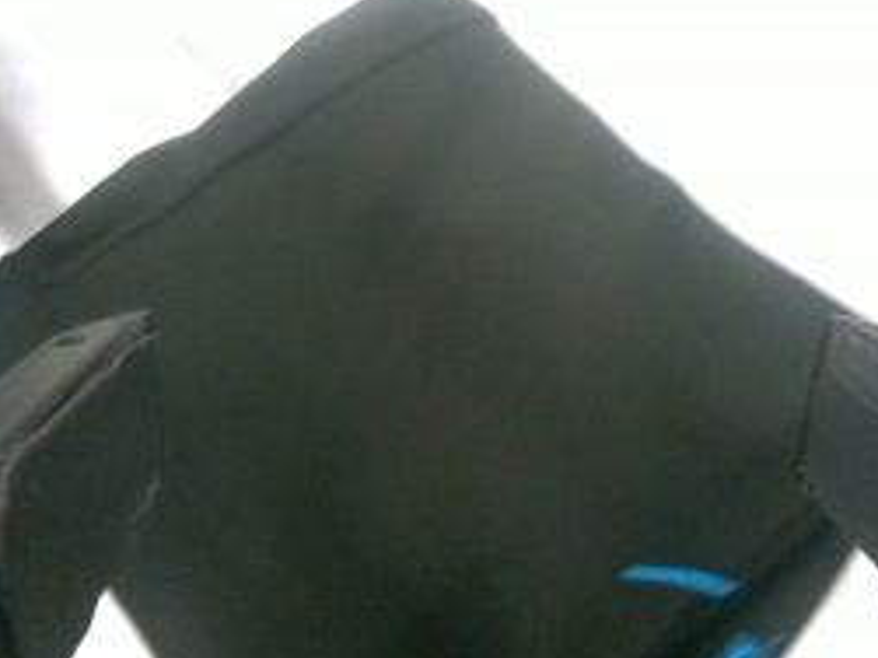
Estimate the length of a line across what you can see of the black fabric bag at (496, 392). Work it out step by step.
Physical size ≈ 18.6 cm
Edges: (150, 638), (723, 232)
Apparent size = √((723 - 150)² + (638 - 232)²) = 702 px
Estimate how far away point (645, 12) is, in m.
0.280
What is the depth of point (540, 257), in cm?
21.7
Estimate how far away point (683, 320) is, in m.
0.206
